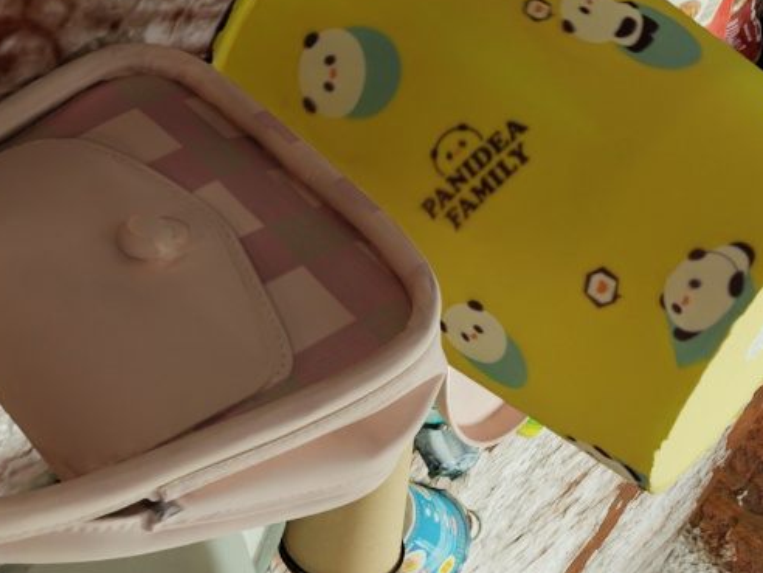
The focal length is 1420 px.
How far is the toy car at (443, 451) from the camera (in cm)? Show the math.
Edges: (415, 450), (481, 450)
True span ≈ 5.5 cm
Span in pixels = 481 - 415 = 66 px
Depth = focal length · true span / span in pixels = 1420 · 5.5 / 66 = 118.3 cm
